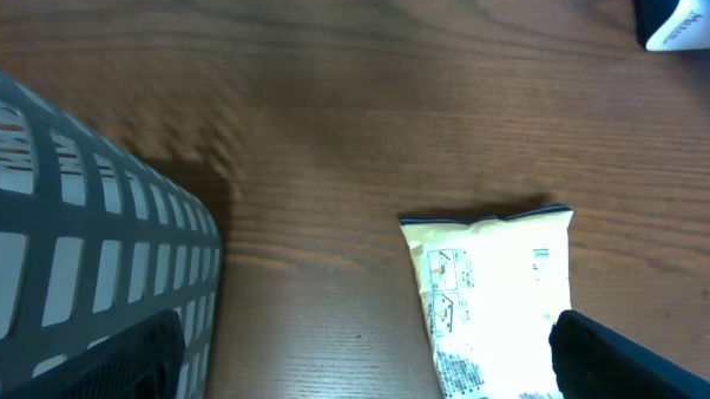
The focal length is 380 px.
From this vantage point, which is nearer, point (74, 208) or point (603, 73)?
point (74, 208)

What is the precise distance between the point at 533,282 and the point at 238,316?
23.7 centimetres

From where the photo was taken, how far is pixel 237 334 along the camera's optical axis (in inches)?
12.62

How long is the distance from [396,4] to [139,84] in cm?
25.1

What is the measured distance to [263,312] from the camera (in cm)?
32.3

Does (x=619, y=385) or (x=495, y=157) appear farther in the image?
(x=495, y=157)

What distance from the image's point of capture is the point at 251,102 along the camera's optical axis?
0.349 m

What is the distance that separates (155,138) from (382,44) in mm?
224

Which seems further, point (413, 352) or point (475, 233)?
point (413, 352)

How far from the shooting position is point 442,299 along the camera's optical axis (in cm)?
28.2

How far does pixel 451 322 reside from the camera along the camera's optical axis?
279 mm

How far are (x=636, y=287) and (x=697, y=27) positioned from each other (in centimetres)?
22.7

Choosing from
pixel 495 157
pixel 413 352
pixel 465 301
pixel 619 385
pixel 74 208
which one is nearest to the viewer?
pixel 619 385

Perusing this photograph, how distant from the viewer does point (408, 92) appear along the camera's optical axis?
347 millimetres

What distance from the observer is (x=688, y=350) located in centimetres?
31.0

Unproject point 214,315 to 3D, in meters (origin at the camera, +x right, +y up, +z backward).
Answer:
(-0.117, -0.096, -0.319)

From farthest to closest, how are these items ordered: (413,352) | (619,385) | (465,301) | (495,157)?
(495,157) > (413,352) > (465,301) > (619,385)

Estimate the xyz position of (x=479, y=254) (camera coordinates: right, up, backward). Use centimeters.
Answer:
(9.4, -4.1, -28.7)

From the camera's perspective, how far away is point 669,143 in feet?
1.101

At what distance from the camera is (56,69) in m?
0.358

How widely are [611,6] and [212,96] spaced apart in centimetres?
38.5

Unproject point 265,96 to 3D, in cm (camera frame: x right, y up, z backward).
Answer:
(-8.1, 9.4, -35.0)

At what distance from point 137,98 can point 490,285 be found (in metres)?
0.345
